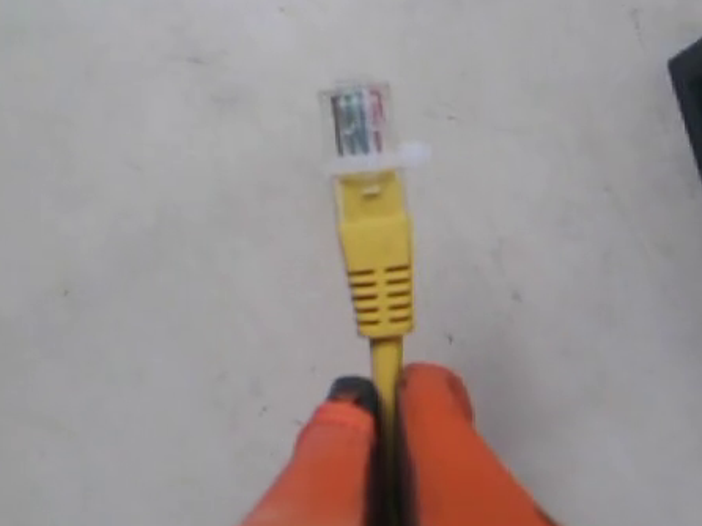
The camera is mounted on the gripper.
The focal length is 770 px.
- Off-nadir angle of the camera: 4°
